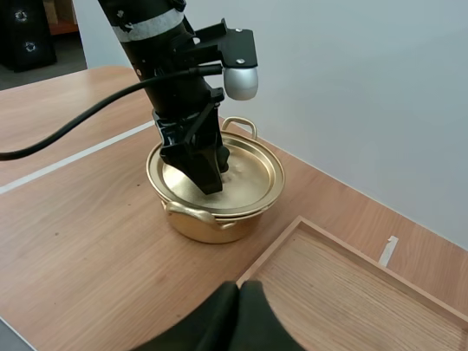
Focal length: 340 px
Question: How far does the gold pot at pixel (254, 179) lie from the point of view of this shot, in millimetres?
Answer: 422 mm

